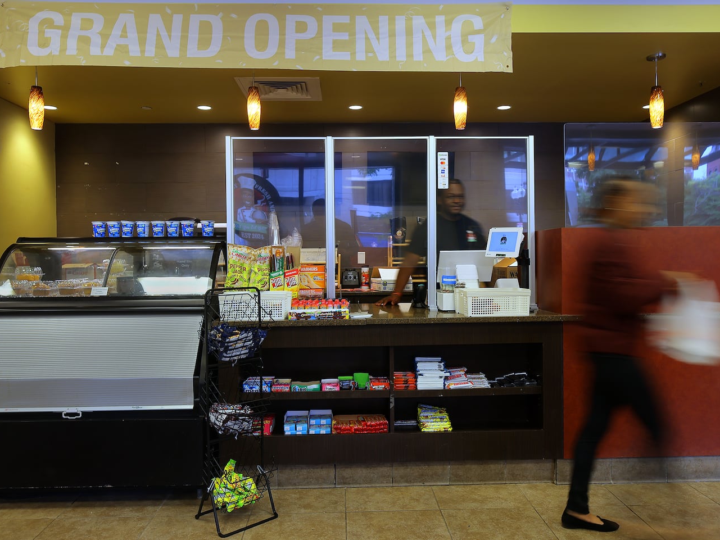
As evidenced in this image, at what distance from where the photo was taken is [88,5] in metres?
3.16

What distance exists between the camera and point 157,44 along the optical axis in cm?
315

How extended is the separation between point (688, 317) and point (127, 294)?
3.05m

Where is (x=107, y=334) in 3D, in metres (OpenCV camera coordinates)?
(-1.43, 0.37, 3.07)

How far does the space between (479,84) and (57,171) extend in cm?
540

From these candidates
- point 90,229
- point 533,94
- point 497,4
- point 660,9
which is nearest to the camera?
point 497,4

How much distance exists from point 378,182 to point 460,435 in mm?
3587

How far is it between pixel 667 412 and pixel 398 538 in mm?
1414

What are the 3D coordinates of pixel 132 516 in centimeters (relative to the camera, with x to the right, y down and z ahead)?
(-122, 132, 290)

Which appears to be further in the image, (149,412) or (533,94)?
(533,94)

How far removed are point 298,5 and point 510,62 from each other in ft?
4.35

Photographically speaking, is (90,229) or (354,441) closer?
(354,441)

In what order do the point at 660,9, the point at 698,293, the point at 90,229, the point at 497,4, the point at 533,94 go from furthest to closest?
the point at 90,229 > the point at 533,94 > the point at 660,9 > the point at 497,4 > the point at 698,293

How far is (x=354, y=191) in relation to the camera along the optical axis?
20.1ft

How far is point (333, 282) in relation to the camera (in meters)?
4.07

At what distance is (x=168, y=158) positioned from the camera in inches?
276

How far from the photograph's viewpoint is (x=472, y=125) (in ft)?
23.1

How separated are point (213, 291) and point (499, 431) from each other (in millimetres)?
1925

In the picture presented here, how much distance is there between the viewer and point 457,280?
377 centimetres

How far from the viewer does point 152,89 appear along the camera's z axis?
5.55 meters

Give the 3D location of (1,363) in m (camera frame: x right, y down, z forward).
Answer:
(-1.97, 0.51, 2.99)

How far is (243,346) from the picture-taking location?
2842 millimetres
